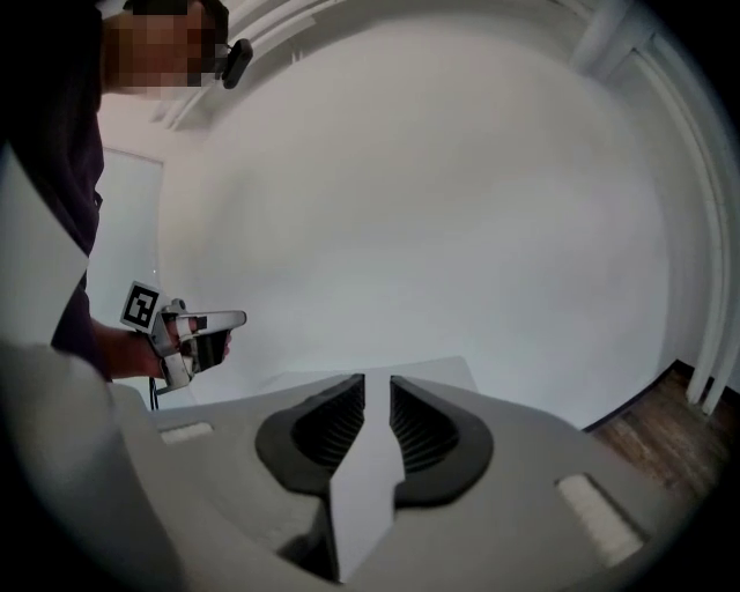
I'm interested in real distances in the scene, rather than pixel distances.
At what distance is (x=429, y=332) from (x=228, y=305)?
37.14 inches

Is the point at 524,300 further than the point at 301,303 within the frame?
No

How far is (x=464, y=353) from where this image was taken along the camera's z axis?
54.9cm

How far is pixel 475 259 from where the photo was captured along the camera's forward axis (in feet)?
1.616

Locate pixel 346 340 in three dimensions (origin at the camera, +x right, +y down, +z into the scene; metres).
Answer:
(-0.101, 0.184, 0.649)

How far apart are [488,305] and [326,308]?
0.566m

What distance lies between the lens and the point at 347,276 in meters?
0.607

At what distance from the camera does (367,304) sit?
0.607 meters

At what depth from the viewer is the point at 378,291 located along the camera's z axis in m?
0.591

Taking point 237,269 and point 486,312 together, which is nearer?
point 486,312

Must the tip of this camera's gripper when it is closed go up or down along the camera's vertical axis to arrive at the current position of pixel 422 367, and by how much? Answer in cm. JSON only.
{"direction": "down", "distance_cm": 21.0}

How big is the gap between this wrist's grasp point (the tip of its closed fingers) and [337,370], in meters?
0.649

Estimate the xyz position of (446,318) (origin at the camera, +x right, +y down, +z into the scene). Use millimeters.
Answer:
(244, 86, 547)

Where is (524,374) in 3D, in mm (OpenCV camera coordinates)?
(581, 314, 510)

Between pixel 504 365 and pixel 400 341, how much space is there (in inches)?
15.86

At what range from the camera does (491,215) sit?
1.488ft

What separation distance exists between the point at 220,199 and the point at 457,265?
1.108m

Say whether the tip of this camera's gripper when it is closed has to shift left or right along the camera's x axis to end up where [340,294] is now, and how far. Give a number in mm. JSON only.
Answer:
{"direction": "left", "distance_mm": 110}

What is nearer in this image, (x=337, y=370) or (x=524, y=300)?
(x=524, y=300)

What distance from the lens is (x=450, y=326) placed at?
548mm

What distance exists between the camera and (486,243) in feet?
1.558

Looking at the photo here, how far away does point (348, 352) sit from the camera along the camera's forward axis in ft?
2.150

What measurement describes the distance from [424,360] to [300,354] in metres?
0.522

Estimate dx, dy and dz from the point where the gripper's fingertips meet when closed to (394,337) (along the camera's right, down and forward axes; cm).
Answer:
(8.4, 10.4, 49.5)

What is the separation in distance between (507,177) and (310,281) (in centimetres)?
77.2
